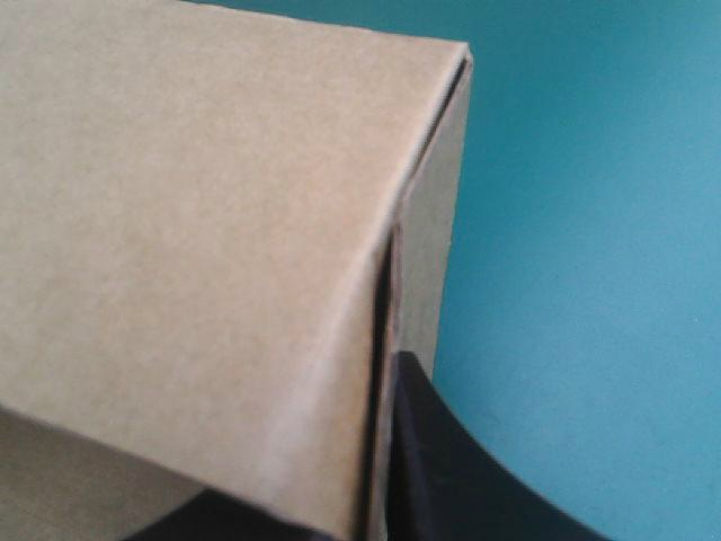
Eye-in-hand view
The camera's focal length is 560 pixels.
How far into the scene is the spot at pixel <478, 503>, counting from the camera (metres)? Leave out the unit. 0.067
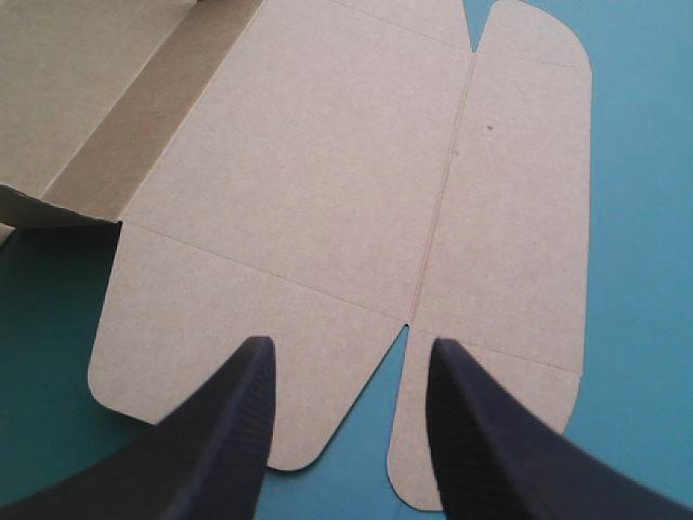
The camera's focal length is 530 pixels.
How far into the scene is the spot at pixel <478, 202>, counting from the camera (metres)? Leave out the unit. 0.375
